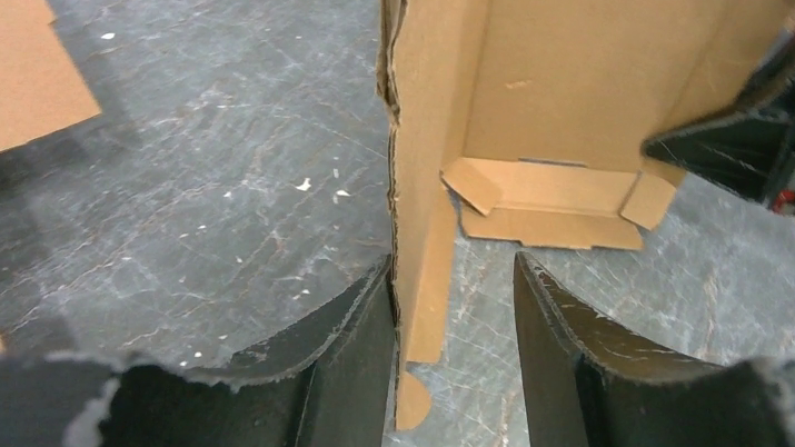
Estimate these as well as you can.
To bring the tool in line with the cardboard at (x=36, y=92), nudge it left.
